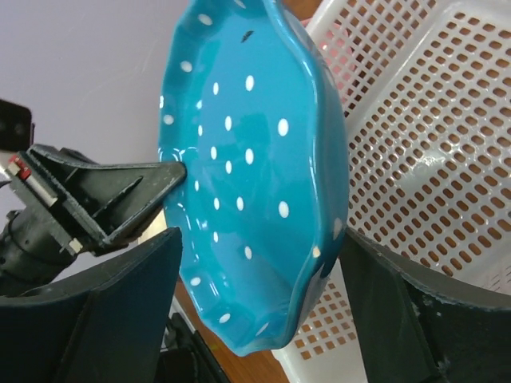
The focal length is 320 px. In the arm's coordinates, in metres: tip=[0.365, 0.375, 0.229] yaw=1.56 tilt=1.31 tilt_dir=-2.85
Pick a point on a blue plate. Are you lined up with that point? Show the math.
Blue plate: pixel (252, 119)
Where the gripper would land if lowered vertically: (279, 237)
Offset right in the image ≈ -0.003 m
Offset up in the image ≈ 0.062 m
Image right, in the arm's axes = (cos(yaw), sin(yaw)) = (cos(1.56), sin(1.56)) = (0.011, 1.000)
Image up, in the arm's axes = (-sin(yaw), cos(yaw)) = (-1.000, 0.011)
Move = offset right × image right + offset up × image up = -0.003 × (0.011, 1.000) + 0.062 × (-1.000, 0.011) = (-0.062, -0.002) m
Goal = tip + move = (0.365, 0.375) + (-0.062, -0.002) = (0.303, 0.373) m
Length of the move = √((-0.062)² + (-0.002)²) = 0.062 m
Lined up (within 0.02 m)? 0.062 ≥ 0.02, so no
